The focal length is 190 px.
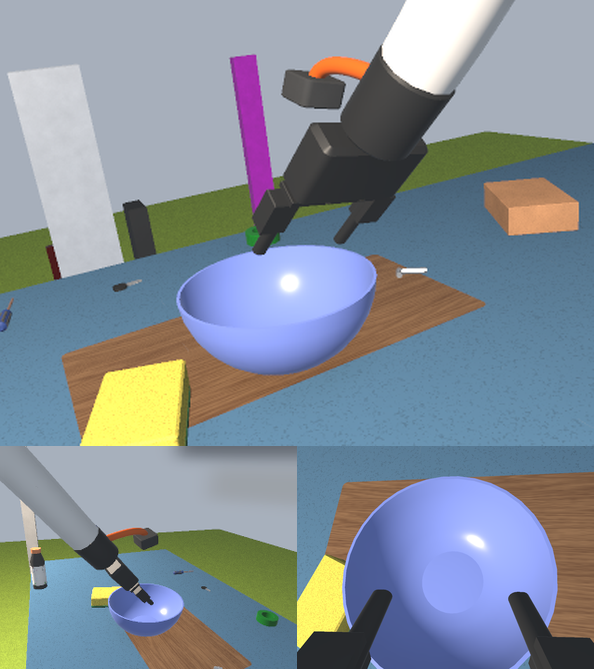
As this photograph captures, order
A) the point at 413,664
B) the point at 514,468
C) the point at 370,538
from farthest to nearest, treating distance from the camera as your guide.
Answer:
the point at 514,468, the point at 370,538, the point at 413,664

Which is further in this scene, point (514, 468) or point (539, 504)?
point (514, 468)

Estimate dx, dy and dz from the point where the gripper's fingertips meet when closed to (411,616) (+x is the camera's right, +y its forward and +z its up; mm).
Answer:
(-43, 99, -44)

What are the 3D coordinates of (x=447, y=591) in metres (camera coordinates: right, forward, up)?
(0.002, 0.234, -0.042)

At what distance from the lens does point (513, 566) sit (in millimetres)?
205

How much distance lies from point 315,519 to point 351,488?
0.077m

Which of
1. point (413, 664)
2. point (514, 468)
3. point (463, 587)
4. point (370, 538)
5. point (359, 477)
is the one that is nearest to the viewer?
point (413, 664)

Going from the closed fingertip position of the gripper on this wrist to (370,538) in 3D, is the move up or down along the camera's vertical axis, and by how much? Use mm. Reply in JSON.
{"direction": "up", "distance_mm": 45}

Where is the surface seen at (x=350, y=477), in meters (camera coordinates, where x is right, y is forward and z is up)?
(-0.159, 0.318, 0.134)

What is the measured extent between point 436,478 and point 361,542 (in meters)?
0.101

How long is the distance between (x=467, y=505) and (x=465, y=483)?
0.096 ft

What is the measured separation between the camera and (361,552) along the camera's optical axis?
0.201m

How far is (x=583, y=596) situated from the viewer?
8.17 inches

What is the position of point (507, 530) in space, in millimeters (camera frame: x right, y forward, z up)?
(66, 201, 28)

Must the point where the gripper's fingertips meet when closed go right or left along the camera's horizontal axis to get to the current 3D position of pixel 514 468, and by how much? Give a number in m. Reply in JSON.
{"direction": "right", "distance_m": 0.092}

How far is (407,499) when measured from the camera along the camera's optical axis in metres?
0.207

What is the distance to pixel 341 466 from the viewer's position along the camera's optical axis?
329 millimetres

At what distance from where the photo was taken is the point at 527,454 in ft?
0.870

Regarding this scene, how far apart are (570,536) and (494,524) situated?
0.096 metres

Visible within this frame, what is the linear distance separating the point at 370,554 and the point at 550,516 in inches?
8.69

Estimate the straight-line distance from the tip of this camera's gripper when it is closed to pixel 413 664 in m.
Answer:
0.095

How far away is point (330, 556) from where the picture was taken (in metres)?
0.248

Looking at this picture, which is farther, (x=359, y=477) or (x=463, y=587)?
(x=359, y=477)

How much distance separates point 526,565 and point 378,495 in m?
0.238

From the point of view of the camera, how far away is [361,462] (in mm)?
322

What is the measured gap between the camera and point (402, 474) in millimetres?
299

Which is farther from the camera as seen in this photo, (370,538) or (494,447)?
(494,447)
